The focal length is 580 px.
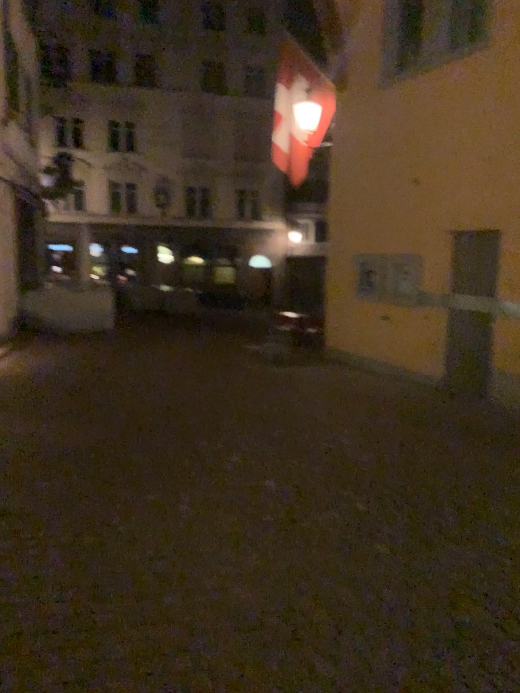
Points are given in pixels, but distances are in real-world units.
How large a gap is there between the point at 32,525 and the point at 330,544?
176 centimetres

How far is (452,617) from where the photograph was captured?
267cm

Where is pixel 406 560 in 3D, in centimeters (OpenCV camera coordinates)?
(81, 121, 319)

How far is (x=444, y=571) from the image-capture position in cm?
309

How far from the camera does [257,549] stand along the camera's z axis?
3.26 m

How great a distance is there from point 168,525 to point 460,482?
7.48 ft

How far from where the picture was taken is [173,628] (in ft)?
8.36

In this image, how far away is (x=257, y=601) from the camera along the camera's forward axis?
9.07ft

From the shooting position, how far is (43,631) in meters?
2.50

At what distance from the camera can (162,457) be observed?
4738 mm

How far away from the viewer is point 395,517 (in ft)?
12.3

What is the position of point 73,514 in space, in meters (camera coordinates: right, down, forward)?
(-1.16, 1.09, 3.63)

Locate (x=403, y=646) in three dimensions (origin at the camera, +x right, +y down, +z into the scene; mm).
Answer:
(609, 1298, 2453)

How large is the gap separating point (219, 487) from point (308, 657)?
1.84 m

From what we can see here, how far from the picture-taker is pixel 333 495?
160 inches
